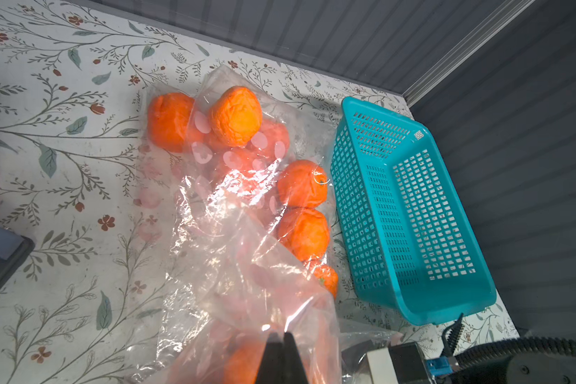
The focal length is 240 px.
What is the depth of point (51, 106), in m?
0.29
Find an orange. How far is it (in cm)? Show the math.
Position in the image: (235, 113)
Edge pixels: (218, 137), (255, 96)
Size in pixels = √((255 − 218)² + (137 − 96)²) = 55 px
Real size ≈ 6.1 cm
Depth = focal length × real size / size in pixels = 240 × 6.1 / 55 = 26.6 cm
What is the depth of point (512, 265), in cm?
63.3
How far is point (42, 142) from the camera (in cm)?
26.9
